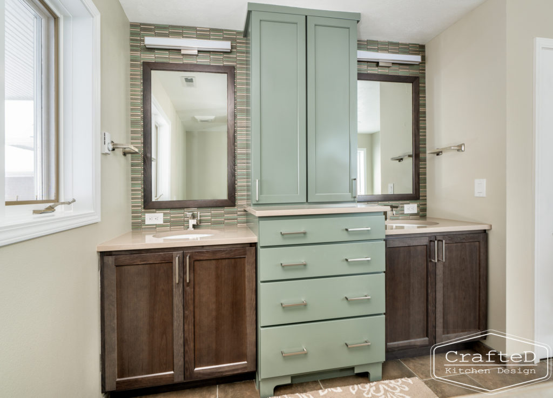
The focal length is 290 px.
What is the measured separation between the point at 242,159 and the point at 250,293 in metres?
1.08

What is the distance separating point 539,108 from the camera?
1935 millimetres

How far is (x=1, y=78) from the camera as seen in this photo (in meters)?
0.93

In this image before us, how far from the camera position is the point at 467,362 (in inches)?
80.4

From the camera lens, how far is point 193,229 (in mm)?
2182

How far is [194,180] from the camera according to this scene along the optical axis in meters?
2.26

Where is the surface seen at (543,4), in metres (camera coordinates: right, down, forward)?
(1.78, -1.30, 1.93)

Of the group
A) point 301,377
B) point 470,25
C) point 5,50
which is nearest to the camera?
point 5,50

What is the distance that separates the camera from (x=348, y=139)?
2176mm

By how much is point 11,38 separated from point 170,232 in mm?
1328

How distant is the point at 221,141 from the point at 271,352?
60.6 inches

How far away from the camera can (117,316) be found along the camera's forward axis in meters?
1.61

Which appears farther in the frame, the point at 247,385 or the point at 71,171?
the point at 247,385

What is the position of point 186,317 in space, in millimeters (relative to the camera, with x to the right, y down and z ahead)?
(-516, 677, 1657)

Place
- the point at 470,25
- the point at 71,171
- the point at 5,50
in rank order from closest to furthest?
the point at 5,50
the point at 71,171
the point at 470,25

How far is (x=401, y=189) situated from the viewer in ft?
8.58

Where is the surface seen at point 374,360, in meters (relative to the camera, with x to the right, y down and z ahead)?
(0.61, 1.00, 1.79)

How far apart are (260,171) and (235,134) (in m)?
0.48

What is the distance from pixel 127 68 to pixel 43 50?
81 cm

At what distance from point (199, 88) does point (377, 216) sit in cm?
164

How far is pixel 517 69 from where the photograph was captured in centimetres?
191

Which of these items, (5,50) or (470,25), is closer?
(5,50)

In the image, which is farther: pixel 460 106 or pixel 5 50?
pixel 460 106
